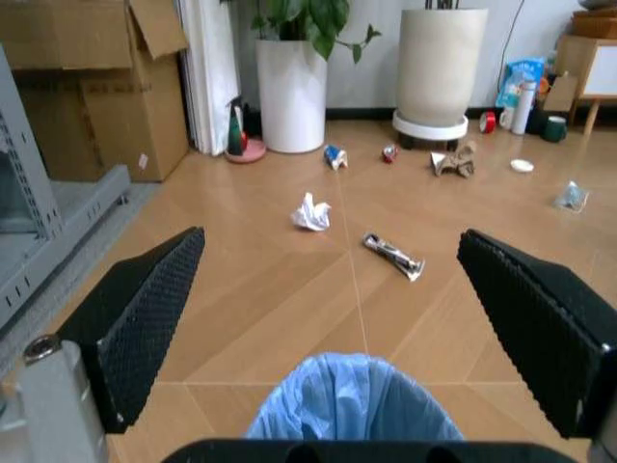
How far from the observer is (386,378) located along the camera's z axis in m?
0.375

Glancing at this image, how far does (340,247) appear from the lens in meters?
1.024

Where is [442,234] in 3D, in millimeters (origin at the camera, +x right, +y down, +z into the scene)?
(466, 7, 1074)

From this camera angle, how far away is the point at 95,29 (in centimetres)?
114.4

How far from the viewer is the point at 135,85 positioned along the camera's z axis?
123.8 centimetres

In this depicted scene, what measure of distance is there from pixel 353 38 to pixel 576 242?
1420mm

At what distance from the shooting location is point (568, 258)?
3.164 feet

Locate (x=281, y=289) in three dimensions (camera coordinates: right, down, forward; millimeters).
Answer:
(-73, 122, 880)

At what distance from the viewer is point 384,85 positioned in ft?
6.598

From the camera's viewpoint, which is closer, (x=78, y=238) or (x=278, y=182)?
(x=78, y=238)

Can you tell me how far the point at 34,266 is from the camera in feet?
2.692

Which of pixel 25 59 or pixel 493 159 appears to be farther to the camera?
pixel 493 159

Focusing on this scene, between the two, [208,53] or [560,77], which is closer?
[208,53]

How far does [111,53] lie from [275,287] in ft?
3.103

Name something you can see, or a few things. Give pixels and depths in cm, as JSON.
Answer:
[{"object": "flattened wrapper", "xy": [394, 256], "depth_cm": 94.5}, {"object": "trash bin", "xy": [352, 399], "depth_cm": 37.9}]

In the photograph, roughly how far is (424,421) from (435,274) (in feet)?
2.052

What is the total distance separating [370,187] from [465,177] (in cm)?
44.8

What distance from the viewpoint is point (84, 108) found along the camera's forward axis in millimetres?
1271
